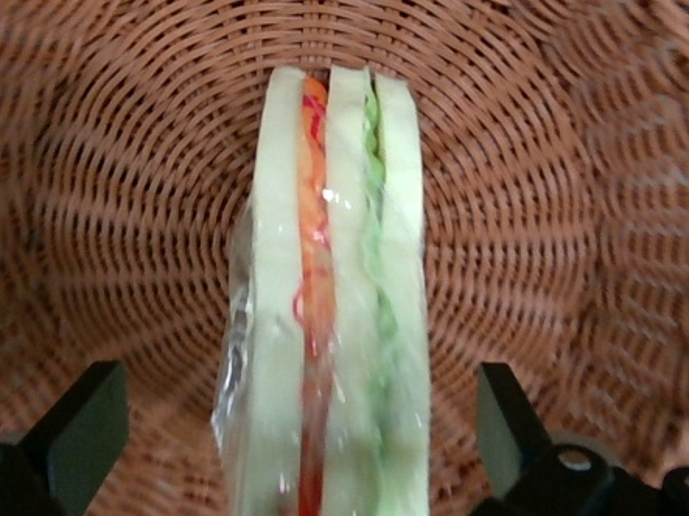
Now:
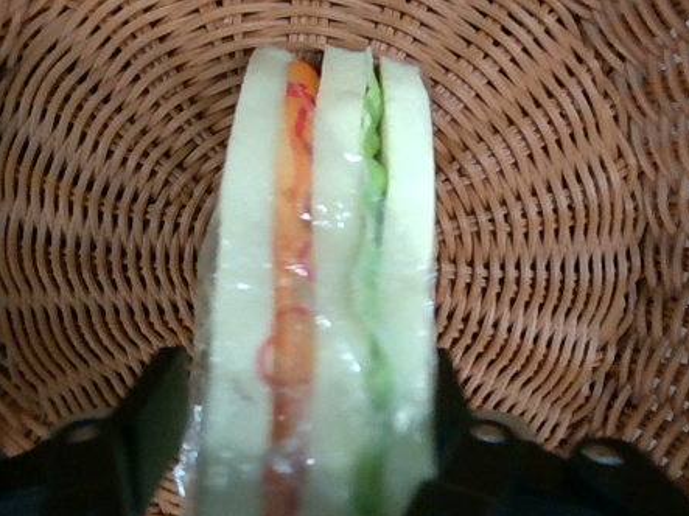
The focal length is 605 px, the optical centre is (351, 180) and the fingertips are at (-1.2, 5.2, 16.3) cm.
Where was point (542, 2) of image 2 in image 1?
[509, 29]
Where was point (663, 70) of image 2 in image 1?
[607, 84]
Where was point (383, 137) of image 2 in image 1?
[380, 137]
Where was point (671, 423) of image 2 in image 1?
[622, 382]
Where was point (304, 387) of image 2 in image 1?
[328, 327]
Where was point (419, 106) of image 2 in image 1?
[408, 113]
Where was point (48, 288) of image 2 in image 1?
[98, 269]
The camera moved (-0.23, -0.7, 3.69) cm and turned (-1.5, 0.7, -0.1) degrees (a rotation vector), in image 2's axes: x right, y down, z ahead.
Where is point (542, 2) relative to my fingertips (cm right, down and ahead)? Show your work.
Match in image 1: (509, 29)
Lens distortion: small
Corrected for the turn = (509, 29) rotated by (1.5, -0.7, 0.1) degrees = (502, 13)
Disparity in x = 502 - 542 = -40 px
Pixels from centre = 502 - 351 = 151 px
Depth = (focal length * move right - pixels from centre * move ahead) / disparity = (605 * (-0.23) - 151 * 3.69) / (-40) = (-139.15 - 557.19) / (-40) = -696.34 / (-40) = 17.4 cm
Right of the camera = (x - centre x) * depth / focal length = (542 - 351) * 17.4 / 605 = 5.5 cm
Down from the camera = (y - centre y) * depth / focal length = (2 - 180) * 17.4 / 605 = -5.1 cm
From the fingertips = (right, down, depth) - fingertips = (5.5, -5.1, 17.4) - (-1.2, 5.2, 16.3) = (6.7, -10.3, 1.1) cm
Is that point where the fingertips would close? no
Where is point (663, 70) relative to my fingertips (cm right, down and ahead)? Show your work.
Match in image 1: (607, 84)
Lens distortion: small
Corrected for the turn = (607, 84) rotated by (1.5, -0.7, 0.1) degrees = (600, 69)
Disparity in x = 600 - 663 = -63 px
Pixels from centre = 600 - 351 = 249 px
Depth = (focal length * move right - pixels from centre * move ahead) / disparity = (605 * (-0.23) - 249 * 3.69) / (-63) = (-139.15 - 918.81) / (-63) = -1057.96 / (-63) = 16.8 cm
Right of the camera = (x - centre x) * depth / focal length = (663 - 351) * 16.8 / 605 = 8.7 cm
Down from the camera = (y - centre y) * depth / focal length = (70 - 180) * 16.8 / 605 = -3.1 cm
From the fingertips = (right, down, depth) - fingertips = (8.7, -3.1, 16.8) - (-1.2, 5.2, 16.3) = (9.9, -8.3, 0.5) cm
Is that point where the fingertips would close? no
